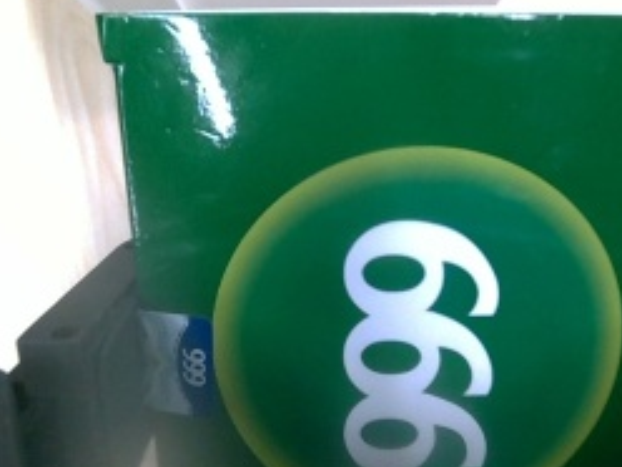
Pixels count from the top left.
the spot at pixel column 269, row 96 camera depth (cm):
6.7
the spot at pixel column 580, row 362 or the spot at pixel column 121, row 217 nearer camera:
spot at pixel column 580, row 362
camera depth of the spot at pixel column 43, row 197 (cm):
23.4
the spot at pixel column 221, row 277 observed depth (cm):
7.3
estimated depth of the spot at pixel column 141, row 237 (cm):
7.4
3D dist the spot at pixel column 269, row 96 to the spot at pixel column 221, row 277 (cm):
2.4
the spot at pixel column 490, row 380 distance from viewpoint (cm):
7.3
